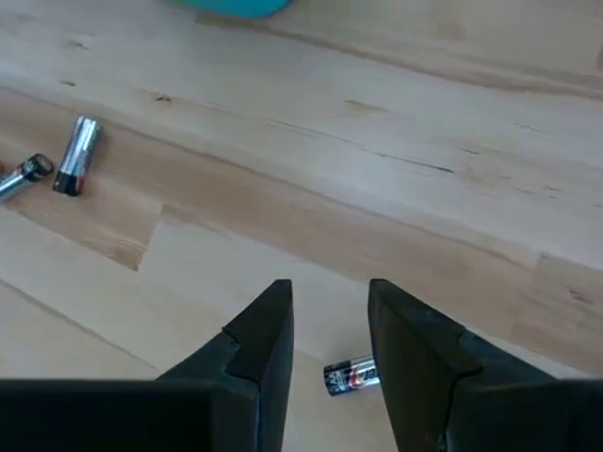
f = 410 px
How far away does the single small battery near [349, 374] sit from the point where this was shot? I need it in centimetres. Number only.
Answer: 19.0
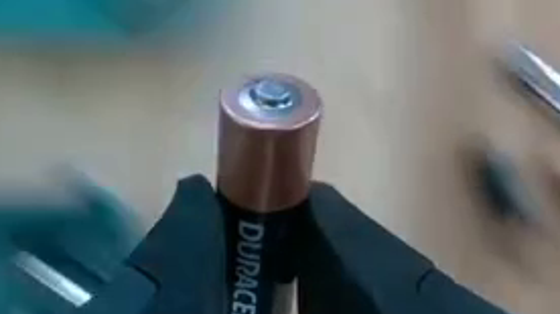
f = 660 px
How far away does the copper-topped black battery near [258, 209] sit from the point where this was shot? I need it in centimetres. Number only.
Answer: 9.3
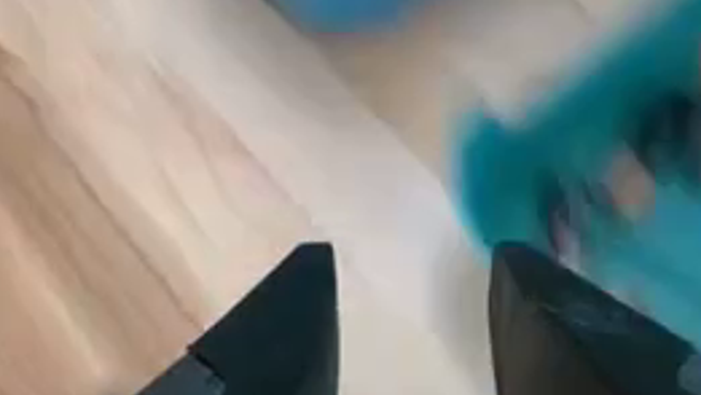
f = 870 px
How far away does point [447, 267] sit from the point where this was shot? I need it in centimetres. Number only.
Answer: 30.5
